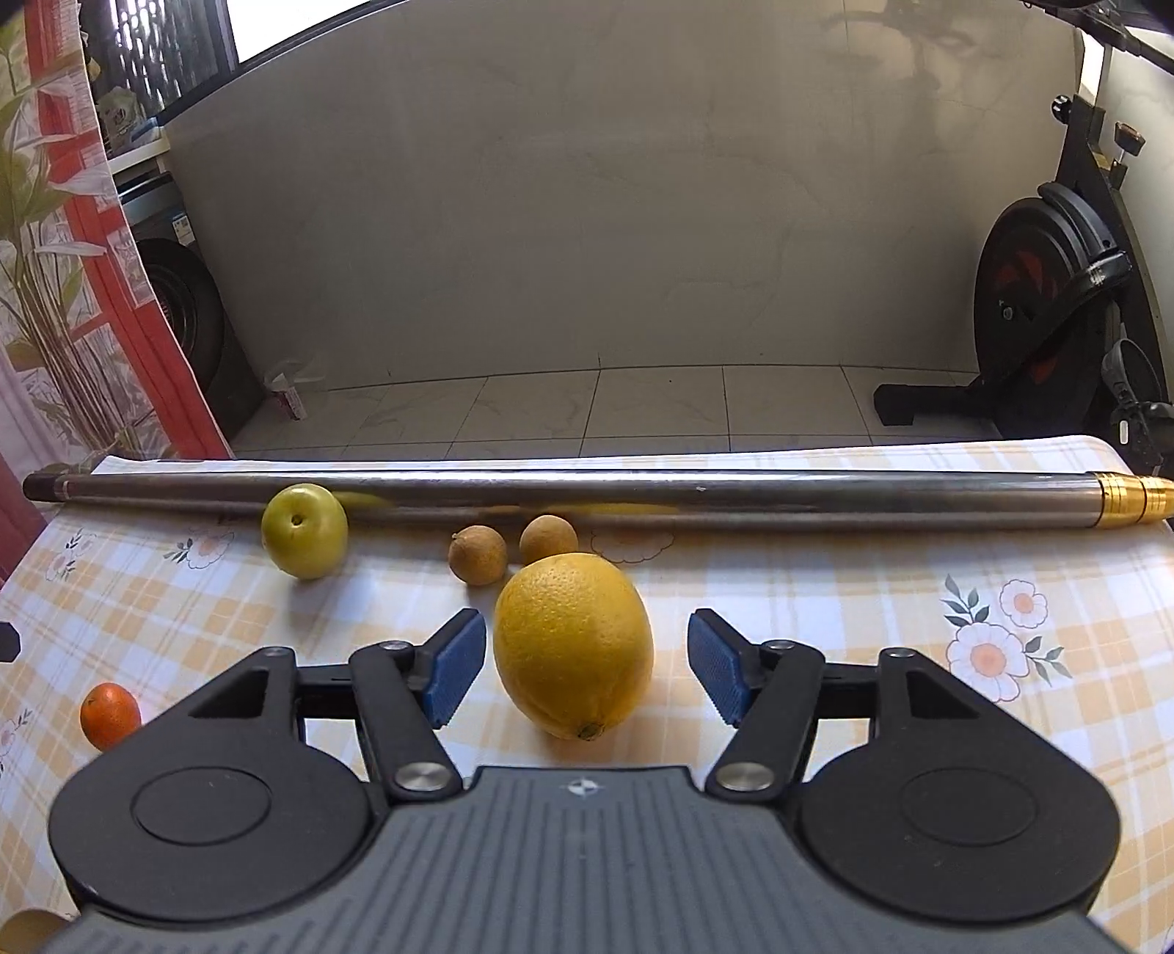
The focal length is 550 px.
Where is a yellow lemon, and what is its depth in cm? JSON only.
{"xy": [573, 644], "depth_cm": 15.8}
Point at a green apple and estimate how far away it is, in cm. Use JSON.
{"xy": [304, 528], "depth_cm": 23.8}
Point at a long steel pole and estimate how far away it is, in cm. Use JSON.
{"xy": [588, 492], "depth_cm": 24.7}
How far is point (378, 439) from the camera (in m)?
1.271
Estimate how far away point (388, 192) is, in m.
1.093
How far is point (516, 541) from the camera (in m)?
0.256
